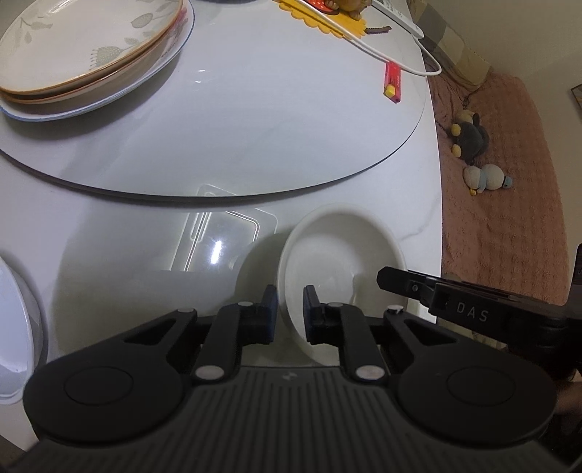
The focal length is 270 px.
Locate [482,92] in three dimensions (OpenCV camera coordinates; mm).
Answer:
(1194, -850, 1242)

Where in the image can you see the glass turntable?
(255,138)

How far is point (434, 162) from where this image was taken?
373 millimetres

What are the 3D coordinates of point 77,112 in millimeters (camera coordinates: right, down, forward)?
(-148, -80, 132)

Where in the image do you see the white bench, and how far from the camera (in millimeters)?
(109, 237), 178 millimeters

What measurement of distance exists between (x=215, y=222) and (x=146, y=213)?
57 mm

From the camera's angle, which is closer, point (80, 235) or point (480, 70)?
point (80, 235)

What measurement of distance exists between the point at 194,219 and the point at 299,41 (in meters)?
0.245

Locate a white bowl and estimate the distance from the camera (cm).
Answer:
[338, 255], 22.1 cm

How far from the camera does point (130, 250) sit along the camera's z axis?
0.184 metres

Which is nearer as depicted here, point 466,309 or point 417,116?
point 466,309

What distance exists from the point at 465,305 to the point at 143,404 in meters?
0.150

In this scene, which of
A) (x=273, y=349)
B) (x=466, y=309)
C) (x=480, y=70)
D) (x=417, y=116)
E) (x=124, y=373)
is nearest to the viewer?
(x=124, y=373)

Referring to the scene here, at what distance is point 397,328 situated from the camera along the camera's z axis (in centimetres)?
8.6

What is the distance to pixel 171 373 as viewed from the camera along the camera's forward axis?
0.184 feet

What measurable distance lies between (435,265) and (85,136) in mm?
414

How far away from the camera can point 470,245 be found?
995 millimetres

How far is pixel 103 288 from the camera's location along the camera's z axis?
16.9 cm

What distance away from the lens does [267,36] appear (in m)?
0.258

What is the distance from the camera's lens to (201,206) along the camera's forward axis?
0.702 feet
